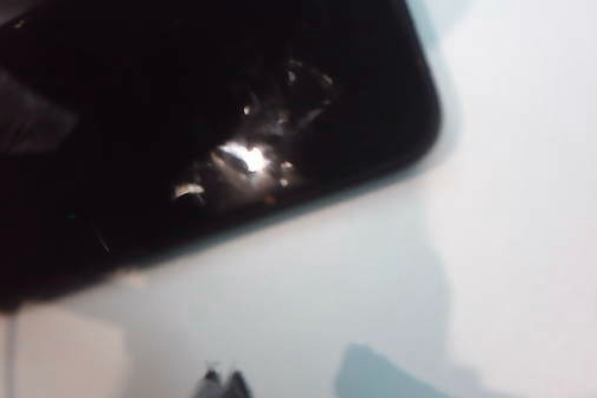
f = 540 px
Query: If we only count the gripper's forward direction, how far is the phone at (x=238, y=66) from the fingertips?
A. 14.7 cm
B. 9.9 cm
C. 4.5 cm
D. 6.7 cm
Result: D.
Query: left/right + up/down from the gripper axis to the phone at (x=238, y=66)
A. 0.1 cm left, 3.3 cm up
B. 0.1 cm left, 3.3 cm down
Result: A.
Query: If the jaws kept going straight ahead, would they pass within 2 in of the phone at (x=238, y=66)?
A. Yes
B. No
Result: A.
